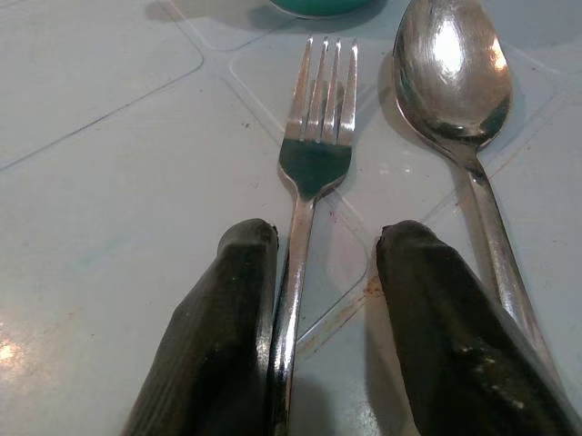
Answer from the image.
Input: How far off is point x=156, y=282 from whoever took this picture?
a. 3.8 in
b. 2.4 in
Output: a
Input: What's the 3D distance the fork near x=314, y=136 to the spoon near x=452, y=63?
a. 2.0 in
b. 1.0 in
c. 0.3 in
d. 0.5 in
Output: a
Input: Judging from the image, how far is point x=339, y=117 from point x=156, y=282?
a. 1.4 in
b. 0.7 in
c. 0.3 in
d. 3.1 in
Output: d
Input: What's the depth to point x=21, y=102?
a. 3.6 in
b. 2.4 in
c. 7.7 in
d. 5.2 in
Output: d
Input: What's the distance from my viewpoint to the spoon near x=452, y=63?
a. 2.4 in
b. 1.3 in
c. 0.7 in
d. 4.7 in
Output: d
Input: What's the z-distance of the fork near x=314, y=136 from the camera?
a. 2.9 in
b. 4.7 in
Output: b
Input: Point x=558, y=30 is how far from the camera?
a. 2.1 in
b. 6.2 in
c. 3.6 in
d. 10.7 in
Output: b
